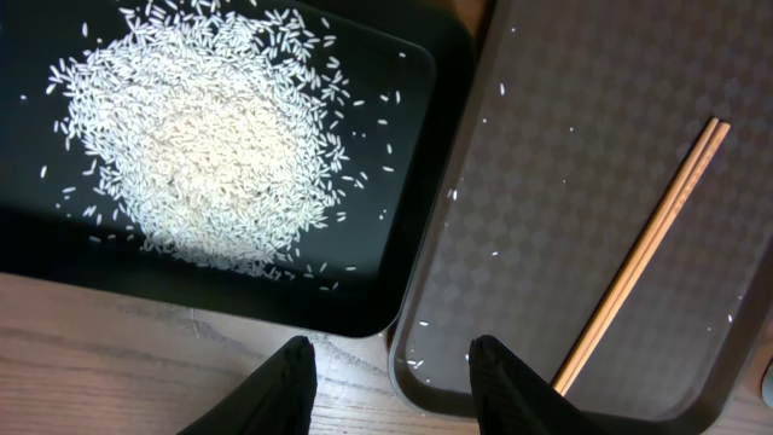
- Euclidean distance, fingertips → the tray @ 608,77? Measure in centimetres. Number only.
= 25.8
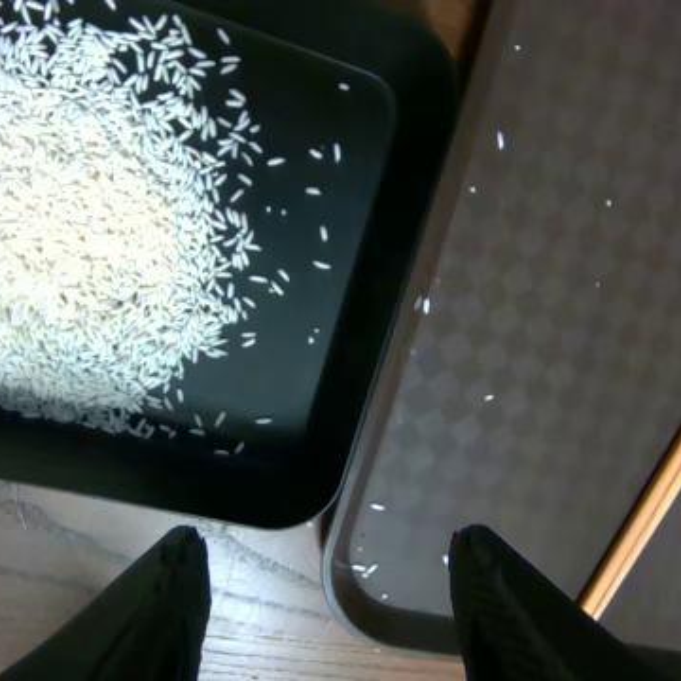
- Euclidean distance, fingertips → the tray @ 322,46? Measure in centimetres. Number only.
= 19.7
